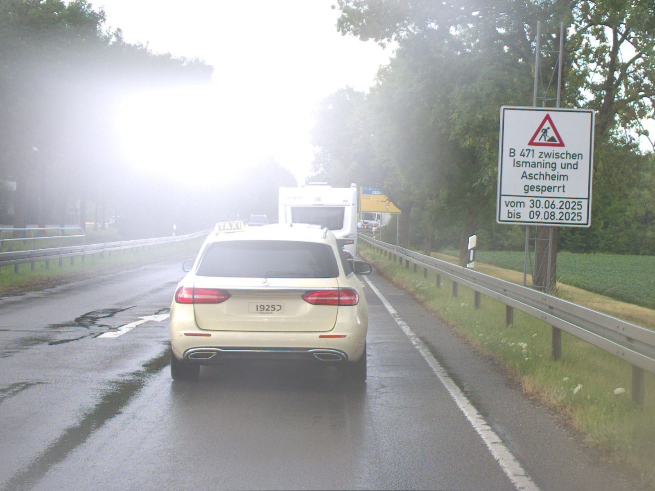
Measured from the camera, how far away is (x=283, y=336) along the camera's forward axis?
12151 millimetres

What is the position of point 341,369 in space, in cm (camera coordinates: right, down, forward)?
(12, 109, 1242)

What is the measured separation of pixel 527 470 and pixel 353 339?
142 inches

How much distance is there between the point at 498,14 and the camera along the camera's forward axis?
34.0 m

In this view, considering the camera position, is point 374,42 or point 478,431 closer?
point 478,431

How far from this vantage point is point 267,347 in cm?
1212

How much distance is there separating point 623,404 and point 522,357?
3.90 m

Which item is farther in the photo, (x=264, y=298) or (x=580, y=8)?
(x=580, y=8)

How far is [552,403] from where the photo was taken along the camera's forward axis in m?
11.6

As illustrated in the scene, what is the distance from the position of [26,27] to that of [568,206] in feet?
124

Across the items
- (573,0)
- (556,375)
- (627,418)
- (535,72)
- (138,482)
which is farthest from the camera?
(573,0)

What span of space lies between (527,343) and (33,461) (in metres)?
8.49

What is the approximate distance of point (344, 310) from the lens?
12212 mm

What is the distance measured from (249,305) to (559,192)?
18.5 meters

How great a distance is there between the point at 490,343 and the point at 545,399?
494 cm

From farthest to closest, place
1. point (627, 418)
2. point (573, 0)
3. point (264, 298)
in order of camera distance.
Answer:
point (573, 0) → point (264, 298) → point (627, 418)

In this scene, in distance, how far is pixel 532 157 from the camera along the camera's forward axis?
97.7 feet

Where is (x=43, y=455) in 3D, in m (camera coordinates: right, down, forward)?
(-1.84, 1.36, 9.12)

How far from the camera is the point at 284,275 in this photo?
39.9 ft

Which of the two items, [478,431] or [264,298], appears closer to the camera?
[478,431]

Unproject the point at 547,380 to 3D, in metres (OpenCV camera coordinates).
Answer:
(2.04, 1.24, 12.98)

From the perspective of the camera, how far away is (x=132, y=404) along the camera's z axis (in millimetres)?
11854

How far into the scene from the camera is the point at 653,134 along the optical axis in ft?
109
